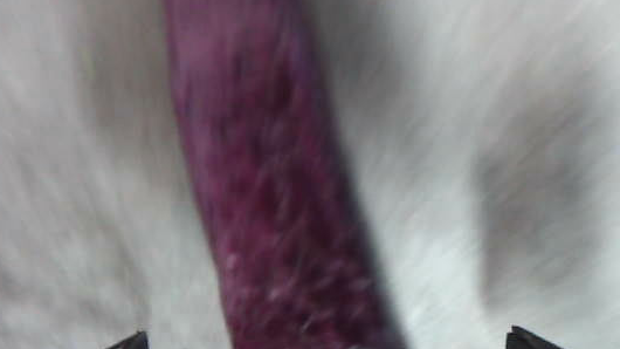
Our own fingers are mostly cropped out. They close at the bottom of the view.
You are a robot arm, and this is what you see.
- my fingertips and the eggplant seen at (284,262): how far apart (centimeters)? Answer in JSON.
- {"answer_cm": 3.9}
